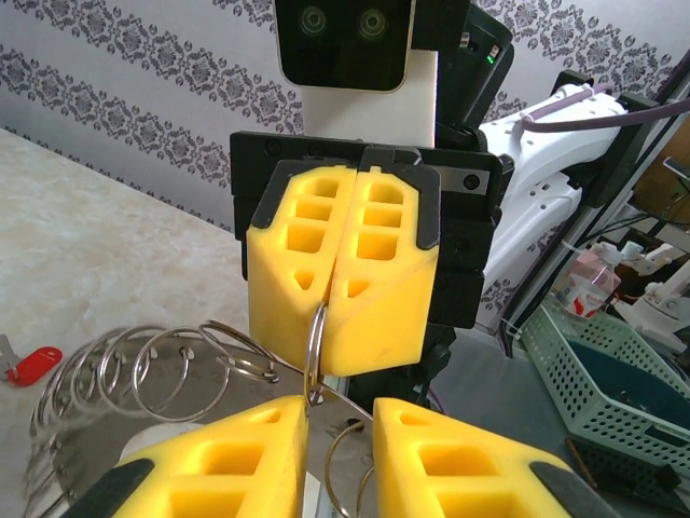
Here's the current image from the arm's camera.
Query: Which object has the greater depth, the point at 563,412 or the red-headed key at 32,364?
Result: point at 563,412
Query: depth of the point at 539,89
Answer in mm. Digits only.
Result: 623
Query: What is the depth value of the point at 111,91? Answer in mm. Digits only.
Result: 705
Query: What is the distance between the red-headed key at 32,364 and the point at 21,144, measured point to point? Answer in mm. Digits only.
Result: 476
Query: What's the depth to the point at 21,144? Answer in mm. Digits only.
Result: 662
Query: How far is the point at 383,311 to the point at 111,91? Answer in mm. Digits only.
Result: 781
Query: How far is the point at 375,237 away from the point at 539,89? Answer in mm. Digits only.
Result: 639
